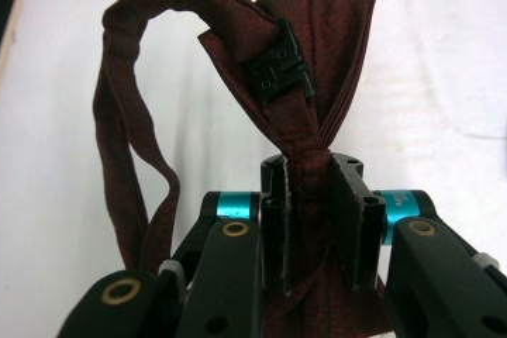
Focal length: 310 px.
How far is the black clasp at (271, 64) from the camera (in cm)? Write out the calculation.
True size ≈ 1.7 cm
Opposite edges: (250, 71), (301, 56)
Size in pixels = √((301 - 250)² + (71 - 56)²) = 53 px
Distance = focal length × true size / size in pixels = 310 × 1.7 / 53 = 9.9 cm
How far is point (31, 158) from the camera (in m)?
0.160
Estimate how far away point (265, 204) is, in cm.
8.2
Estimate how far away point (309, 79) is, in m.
0.098
